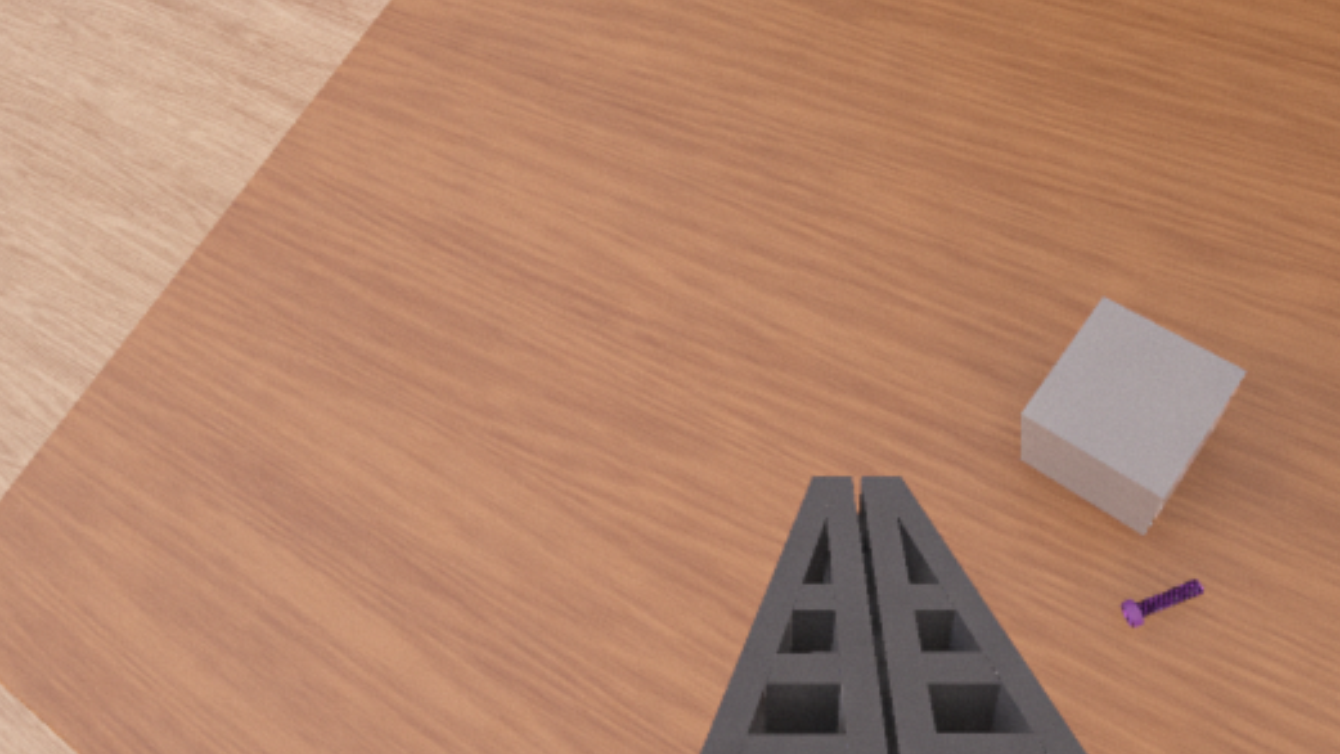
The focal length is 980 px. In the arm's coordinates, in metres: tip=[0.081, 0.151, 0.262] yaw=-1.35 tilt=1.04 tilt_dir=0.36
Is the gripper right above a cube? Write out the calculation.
Cube: at (1125, 413)
Spot straight below the gripper: (964, 703)
Gap right in the picture ≈ 0.061 m
Gap up in the picture ≈ 0.087 m
Picture right, in the arm's axes = (cos(yaw), sin(yaw)) = (cos(-1.35), sin(-1.35)) = (0.219, -0.976)
Picture up, in the arm's axes = (-sin(yaw), cos(yaw)) = (0.976, 0.219)
Move = gap right · picture right + gap up · picture up = 0.061 · (0.219, -0.976) + 0.087 · (0.976, 0.219) = (0.098, -0.040) m
Goal = tip + move = (0.081, 0.151) + (0.098, -0.040) = (0.179, 0.111) m
Length of the move = √(0.098² + (-0.040)²) = 0.106 m
Lined up (within 0.02 m)? 0.106 ≥ 0.02, so no
